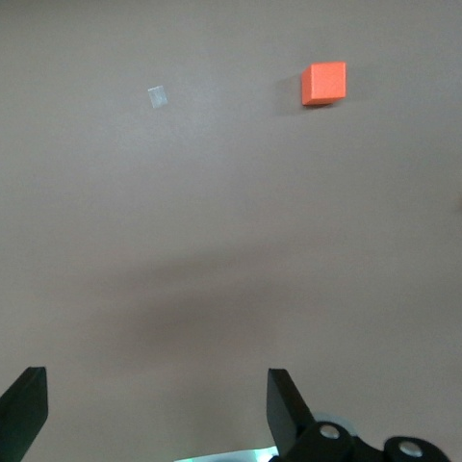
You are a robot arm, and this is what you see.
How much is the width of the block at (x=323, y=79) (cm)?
I'd put it at 6.0 cm.
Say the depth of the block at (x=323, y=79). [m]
0.523 m or so.
